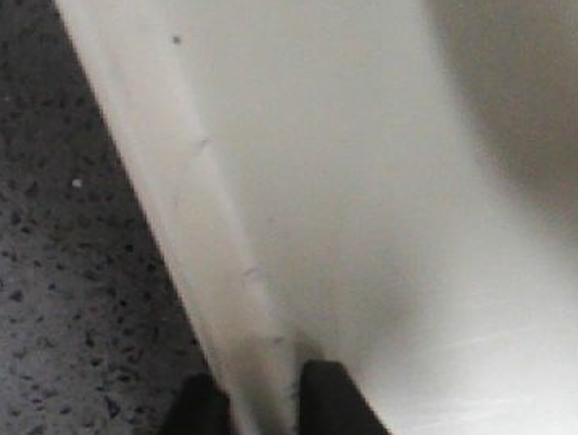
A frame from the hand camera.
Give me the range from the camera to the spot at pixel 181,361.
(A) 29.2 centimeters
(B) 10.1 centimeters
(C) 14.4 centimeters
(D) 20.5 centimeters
C
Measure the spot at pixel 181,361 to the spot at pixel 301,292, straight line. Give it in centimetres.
2.8 centimeters.
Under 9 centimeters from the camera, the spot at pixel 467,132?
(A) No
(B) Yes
A
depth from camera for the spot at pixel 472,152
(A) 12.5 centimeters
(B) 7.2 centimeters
A
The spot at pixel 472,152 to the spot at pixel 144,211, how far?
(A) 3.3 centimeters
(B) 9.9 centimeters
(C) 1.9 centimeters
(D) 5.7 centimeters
D
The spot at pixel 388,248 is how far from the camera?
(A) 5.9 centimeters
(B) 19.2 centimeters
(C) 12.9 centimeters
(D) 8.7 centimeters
C
